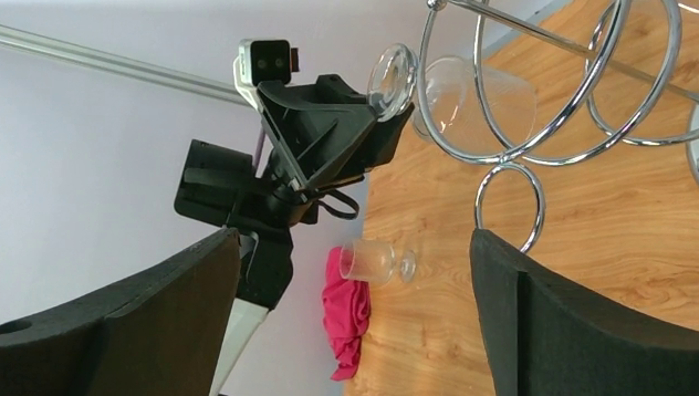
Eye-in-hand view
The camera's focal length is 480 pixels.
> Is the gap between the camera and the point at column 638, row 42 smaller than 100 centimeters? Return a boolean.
True
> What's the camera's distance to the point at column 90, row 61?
The depth is 95.7 centimeters.
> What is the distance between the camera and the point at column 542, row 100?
It's 56.6 centimeters away.
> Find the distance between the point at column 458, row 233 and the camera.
The camera is 69.3 centimeters from the point at column 458, row 233.
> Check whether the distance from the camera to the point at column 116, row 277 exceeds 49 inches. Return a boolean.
False
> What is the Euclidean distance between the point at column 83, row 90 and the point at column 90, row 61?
Best guess: 5.9 centimeters.
